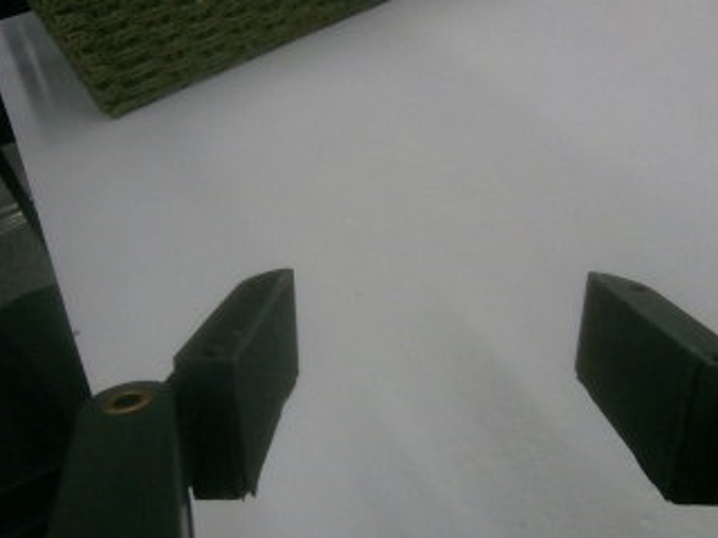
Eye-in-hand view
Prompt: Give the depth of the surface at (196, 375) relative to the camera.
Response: 7.1 cm

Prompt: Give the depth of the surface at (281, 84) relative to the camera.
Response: 36.4 cm

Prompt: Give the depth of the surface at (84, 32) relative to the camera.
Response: 32.1 cm

